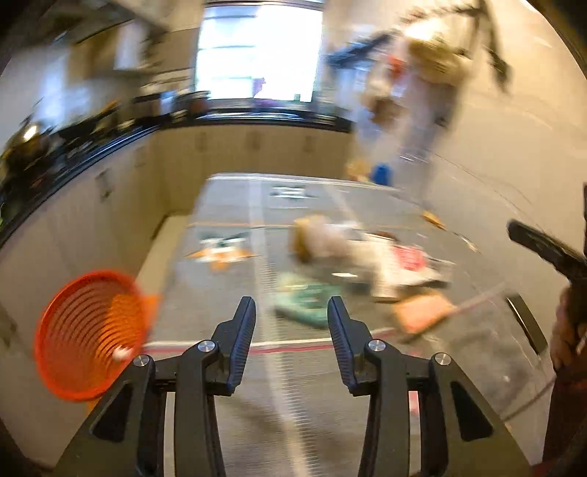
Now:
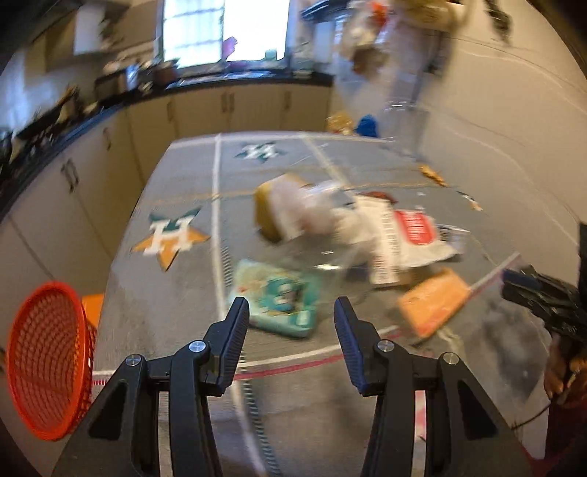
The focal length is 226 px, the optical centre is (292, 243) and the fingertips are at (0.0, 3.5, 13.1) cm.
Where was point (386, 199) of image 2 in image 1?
[389, 237]
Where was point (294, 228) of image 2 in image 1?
[320, 251]
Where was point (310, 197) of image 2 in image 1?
[332, 231]
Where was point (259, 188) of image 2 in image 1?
[294, 222]
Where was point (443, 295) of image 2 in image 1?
[428, 307]
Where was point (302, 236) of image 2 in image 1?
[325, 257]
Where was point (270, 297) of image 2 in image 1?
[300, 297]
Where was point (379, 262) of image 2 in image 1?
[380, 281]
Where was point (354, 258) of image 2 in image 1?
[362, 276]
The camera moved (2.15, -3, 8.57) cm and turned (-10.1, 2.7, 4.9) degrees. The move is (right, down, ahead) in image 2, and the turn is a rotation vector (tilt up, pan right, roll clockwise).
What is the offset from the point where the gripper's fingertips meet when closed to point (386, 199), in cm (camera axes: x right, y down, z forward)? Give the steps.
Same point in image 1: (389, 237)
Lens distortion: too large to triangulate
Estimated depth ≈ 29.3 cm
Right of the camera ≈ 13.3 cm
Down from the camera ≈ -6.3 cm
From the fingertips = (right, down, depth) - fingertips = (13.3, -6.3, 29.3) - (0.0, 3.5, 13.1) = (13.3, -9.8, 16.2) cm
Between the fingers? no
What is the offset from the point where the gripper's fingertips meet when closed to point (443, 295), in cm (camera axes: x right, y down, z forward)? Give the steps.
Same point in image 1: (428, 307)
Lens distortion: large, but it has little effect on this depth
Without the rotation = (428, 307) rotated by (10.1, -2.7, -4.9) degrees = (413, 254)
Disparity in y = 254 - 295 = -41 px
Pixels from centre = 254 - 243 = 11 px
Depth = (focal length * move down - pixels from centre * move ahead) / disparity = (226 * (-3) - 11 * 8.57) / (-41) = (-678 - 94.27) / (-41) = -772.27 / (-41) = 18.8 cm
Right of the camera ≈ 15.4 cm
Down from the camera ≈ 5.3 cm
From the fingertips = (right, down, depth) - fingertips = (15.4, 5.3, 18.8) - (0.0, 3.5, 13.1) = (15.4, 1.8, 5.7) cm
Between the fingers? no
